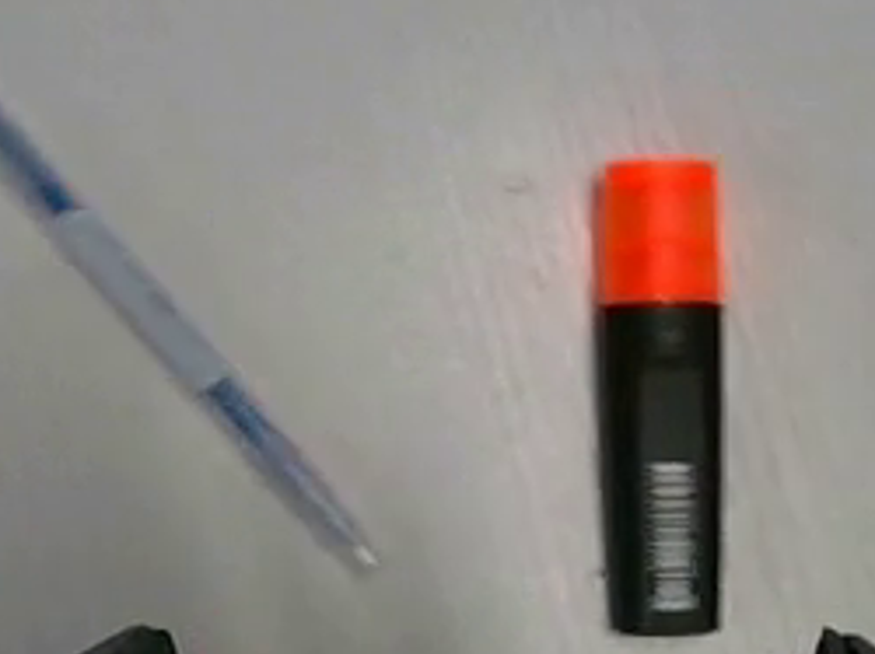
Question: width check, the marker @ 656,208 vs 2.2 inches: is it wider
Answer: no

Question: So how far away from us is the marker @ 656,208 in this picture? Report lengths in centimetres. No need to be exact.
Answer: about 30 centimetres

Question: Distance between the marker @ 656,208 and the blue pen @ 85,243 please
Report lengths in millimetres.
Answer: about 126 millimetres

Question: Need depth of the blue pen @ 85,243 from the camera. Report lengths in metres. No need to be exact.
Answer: about 0.30 metres

